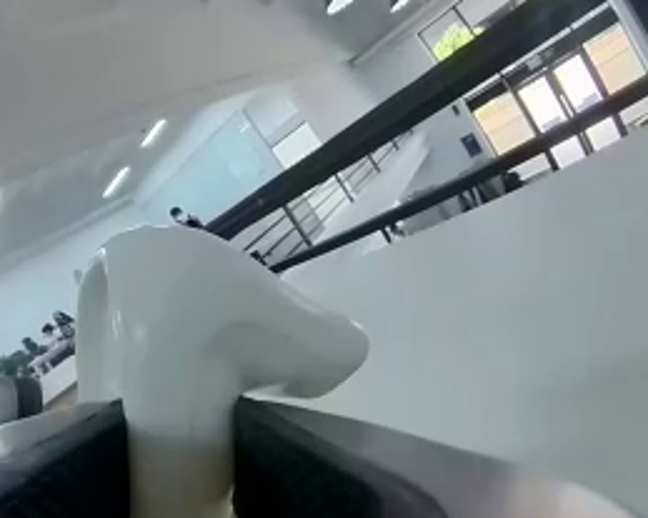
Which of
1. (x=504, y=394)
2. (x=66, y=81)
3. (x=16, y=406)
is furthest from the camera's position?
(x=66, y=81)

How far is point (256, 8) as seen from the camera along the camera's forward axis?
512.4 centimetres

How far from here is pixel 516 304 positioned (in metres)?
0.468

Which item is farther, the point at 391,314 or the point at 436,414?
the point at 391,314

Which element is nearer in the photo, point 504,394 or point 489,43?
point 504,394

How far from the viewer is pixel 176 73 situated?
3814 mm

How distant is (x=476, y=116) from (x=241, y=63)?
15.511 ft

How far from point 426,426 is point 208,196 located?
5.908 meters

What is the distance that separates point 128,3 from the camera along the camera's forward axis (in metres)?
3.316

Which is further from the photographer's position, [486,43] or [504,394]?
[486,43]

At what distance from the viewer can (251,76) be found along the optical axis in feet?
15.920

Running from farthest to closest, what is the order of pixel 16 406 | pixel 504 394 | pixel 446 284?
pixel 446 284 → pixel 504 394 → pixel 16 406

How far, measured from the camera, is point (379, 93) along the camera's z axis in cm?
669.6

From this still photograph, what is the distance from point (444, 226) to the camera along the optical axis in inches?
32.95

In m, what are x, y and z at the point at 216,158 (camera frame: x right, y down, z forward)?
(-1.693, -1.640, 5.851)

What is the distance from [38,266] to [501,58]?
21.535 ft

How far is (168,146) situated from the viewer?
5774mm

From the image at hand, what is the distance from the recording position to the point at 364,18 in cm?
644.6

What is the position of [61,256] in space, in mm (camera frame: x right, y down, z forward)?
(-4271, 29, 5214)

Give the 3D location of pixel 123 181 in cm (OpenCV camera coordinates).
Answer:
(-327.7, -129.6, 558.5)

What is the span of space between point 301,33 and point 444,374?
6836 millimetres

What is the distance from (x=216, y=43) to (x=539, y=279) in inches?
199.57

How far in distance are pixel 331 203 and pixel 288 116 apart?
5.335ft
